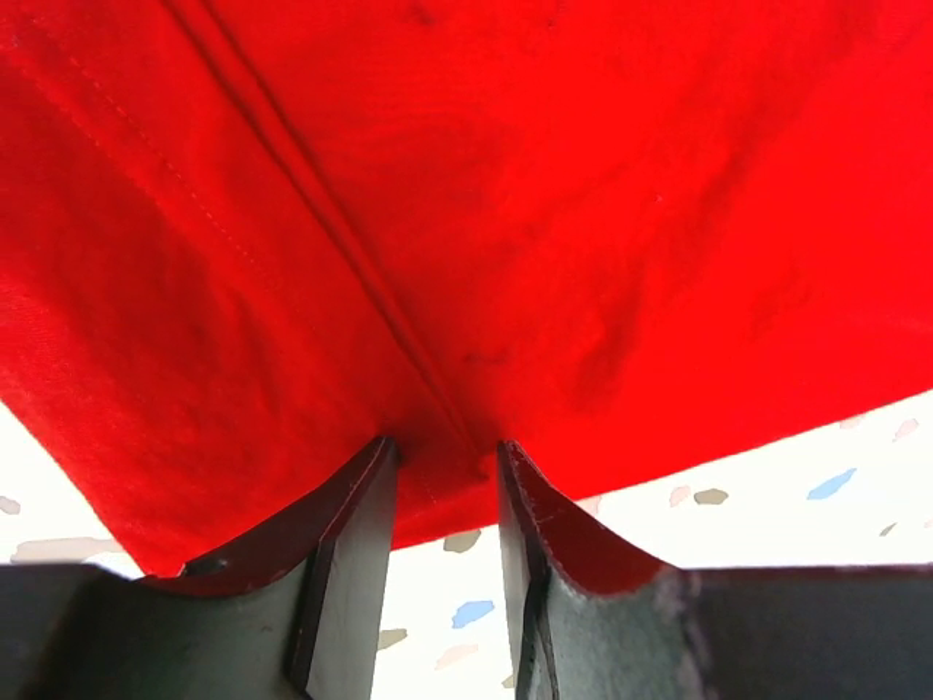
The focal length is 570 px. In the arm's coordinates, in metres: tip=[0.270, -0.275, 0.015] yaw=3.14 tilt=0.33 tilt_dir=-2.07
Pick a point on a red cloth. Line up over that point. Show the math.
Red cloth: pixel (620, 236)
Spot straight below the gripper: (443, 441)
Error right in the image ≈ 0.042 m
Error up in the image ≈ 0.054 m
Image right, in the arm's axes = (cos(yaw), sin(yaw)) = (cos(3.14), sin(3.14)) = (-1.000, 0.002)
Image up, in the arm's axes = (-sin(yaw), cos(yaw)) = (-0.002, -1.000)
Move = error right · image right + error up · image up = 0.042 · (-1.000, 0.002) + 0.054 · (-0.002, -1.000) = (-0.042, -0.054) m
Goal = tip + move = (0.270, -0.275) + (-0.042, -0.054) = (0.228, -0.329) m
Length of the move = √((-0.042)² + (-0.054)²) = 0.068 m
Lined up already (within 0.02 m)? 0.068 ≥ 0.02, so no
